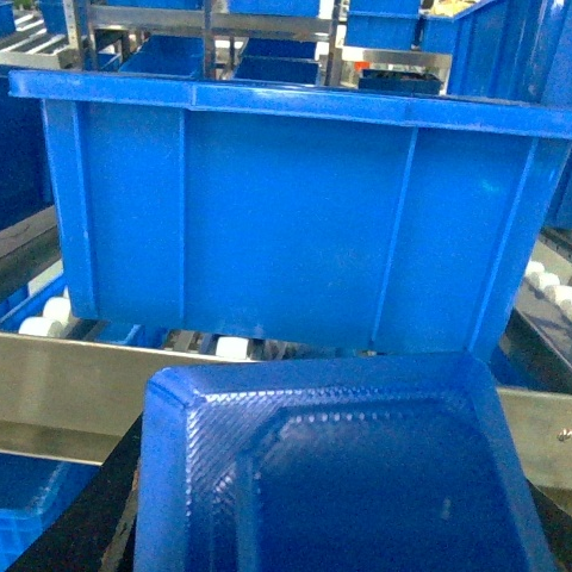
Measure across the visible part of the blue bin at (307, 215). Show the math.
Actual span: about 30.2 cm
Edges: (55, 193), (536, 235)
Span in the image = sqrt((536 - 55)^2 + (235 - 193)^2) = 483 px
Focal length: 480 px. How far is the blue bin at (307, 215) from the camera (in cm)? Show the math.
Depth = focal length * actual span / span in the image = 480 * 30.2 / 483 = 30.0 cm
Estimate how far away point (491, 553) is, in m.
0.06
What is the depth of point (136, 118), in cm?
28.8
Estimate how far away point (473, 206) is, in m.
0.29
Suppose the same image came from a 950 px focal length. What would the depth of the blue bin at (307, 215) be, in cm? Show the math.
Depth = focal length * actual span / span in the image = 950 * 30.2 / 483 = 59.4 cm
